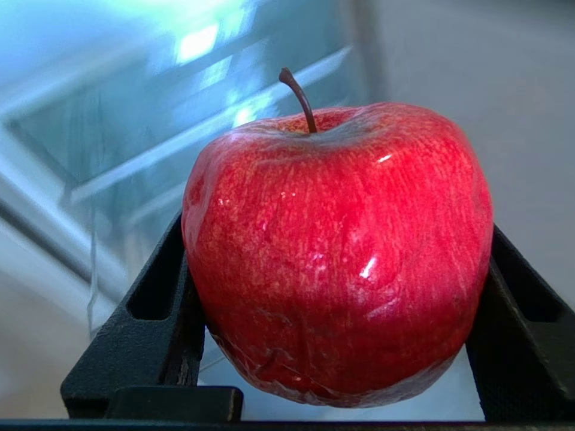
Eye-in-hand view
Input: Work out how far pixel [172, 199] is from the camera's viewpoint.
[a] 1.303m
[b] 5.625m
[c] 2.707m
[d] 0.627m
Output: d
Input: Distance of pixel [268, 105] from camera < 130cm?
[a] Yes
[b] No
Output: a
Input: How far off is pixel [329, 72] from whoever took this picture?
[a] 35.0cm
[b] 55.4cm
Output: b
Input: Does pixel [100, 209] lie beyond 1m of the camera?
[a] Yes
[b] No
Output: b
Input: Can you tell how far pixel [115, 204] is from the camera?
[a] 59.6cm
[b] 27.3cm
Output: a
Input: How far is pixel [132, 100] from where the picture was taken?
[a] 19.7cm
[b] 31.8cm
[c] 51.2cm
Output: c
